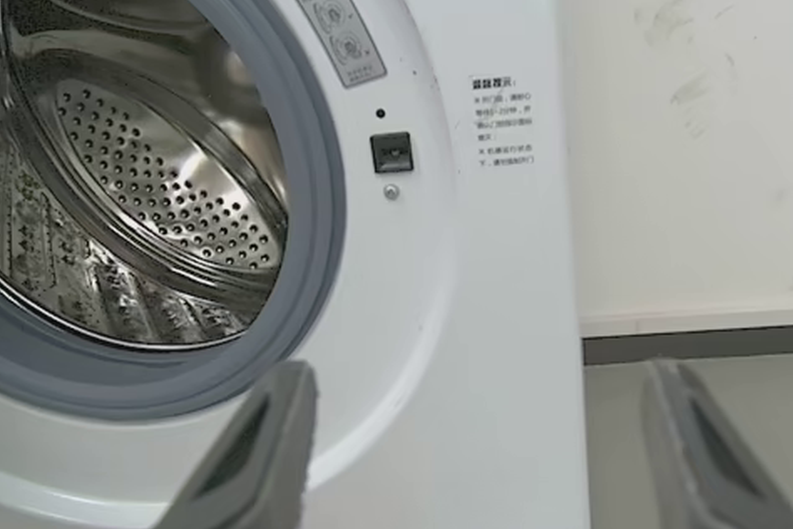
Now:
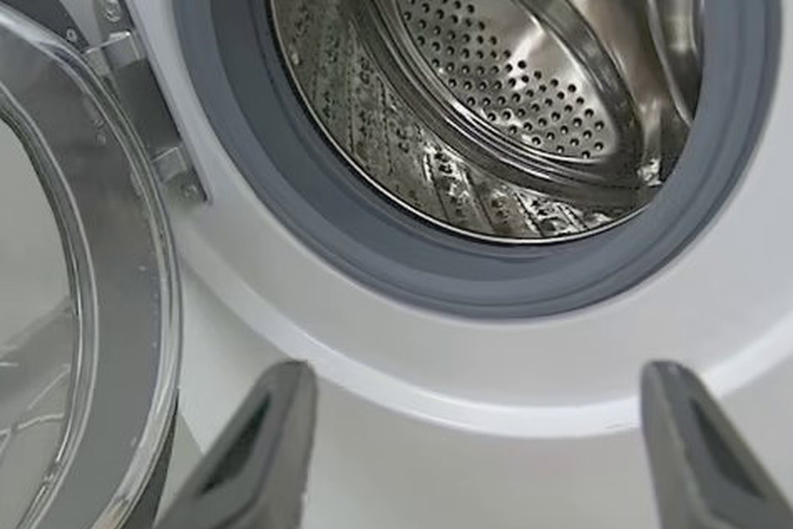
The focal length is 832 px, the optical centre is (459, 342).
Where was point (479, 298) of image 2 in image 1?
[118, 401]
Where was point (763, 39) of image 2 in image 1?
[330, 182]
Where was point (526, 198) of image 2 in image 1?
[195, 306]
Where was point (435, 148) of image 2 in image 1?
[105, 260]
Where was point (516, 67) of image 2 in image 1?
[182, 186]
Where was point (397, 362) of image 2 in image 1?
[43, 466]
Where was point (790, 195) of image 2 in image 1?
[368, 303]
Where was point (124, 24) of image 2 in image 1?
out of view
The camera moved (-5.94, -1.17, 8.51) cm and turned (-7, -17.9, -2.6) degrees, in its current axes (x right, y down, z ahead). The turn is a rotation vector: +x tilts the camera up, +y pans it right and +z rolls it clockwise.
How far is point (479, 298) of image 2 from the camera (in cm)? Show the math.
Same point in image 1: (118, 401)
Lens distortion: small
Corrected for the turn = (118, 401) rotated by (7, 17.9, 2.6) degrees = (396, 289)
Shift in x = 396 - 479 = -83 px
Pixels from centre = 396 - 459 = -63 px
Depth = (focal length * move right - pixels from centre * move ahead) / shift = (832 * (-5.94) - (-63) * 8.51) / (-83) = (-4942.08 - (-536.13)) / (-83) = -4405.95 / (-83) = 53.1 cm
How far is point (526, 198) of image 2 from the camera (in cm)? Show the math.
Same point in image 1: (195, 306)
Lens distortion: small
Corrected for the turn = (195, 306) rotated by (7, 17.9, 2.6) degrees = (466, 201)
Shift in x = 466 - 526 = -60 px
Pixels from centre = 466 - 459 = 7 px
Depth = (focal length * move right - pixels from centre * move ahead) / shift = (832 * (-5.94) - 7 * 8.51) / (-60) = (-4942.08 - 59.57) / (-60) = -5001.65 / (-60) = 83.4 cm
